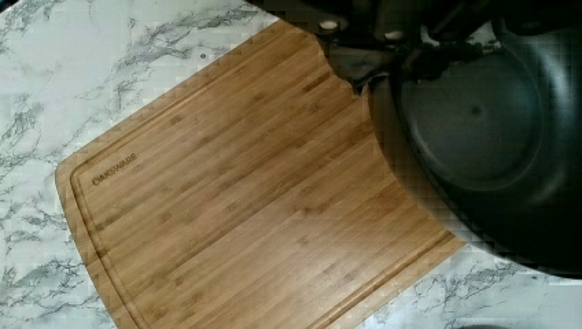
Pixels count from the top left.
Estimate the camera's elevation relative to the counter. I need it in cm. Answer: 42.8 centimetres
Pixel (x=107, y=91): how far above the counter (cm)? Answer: 0.0 centimetres
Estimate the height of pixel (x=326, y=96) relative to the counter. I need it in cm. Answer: 1.6 centimetres
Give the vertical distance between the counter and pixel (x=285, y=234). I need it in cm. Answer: 1.7 centimetres
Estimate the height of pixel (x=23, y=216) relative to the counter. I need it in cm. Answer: 0.0 centimetres
